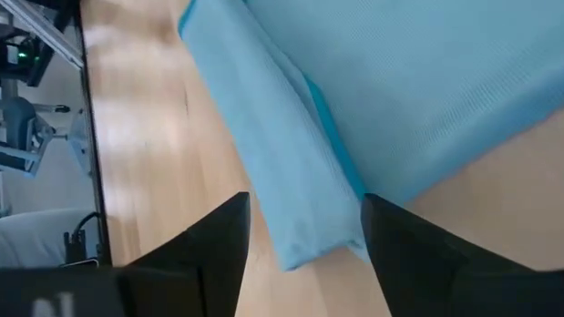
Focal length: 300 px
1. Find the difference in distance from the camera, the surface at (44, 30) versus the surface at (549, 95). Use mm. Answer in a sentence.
I'd say 333 mm.
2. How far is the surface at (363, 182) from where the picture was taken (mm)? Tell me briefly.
Estimated at 158 mm.
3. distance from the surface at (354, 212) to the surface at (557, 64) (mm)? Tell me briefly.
97 mm
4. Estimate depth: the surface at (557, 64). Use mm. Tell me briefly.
Roughly 110 mm.
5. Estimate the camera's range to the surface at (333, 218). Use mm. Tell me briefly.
Roughly 144 mm from the viewpoint.
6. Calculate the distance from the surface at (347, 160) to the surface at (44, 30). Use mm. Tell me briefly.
Looks like 523 mm.
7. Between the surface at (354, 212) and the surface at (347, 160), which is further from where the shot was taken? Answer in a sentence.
My answer is the surface at (347, 160).
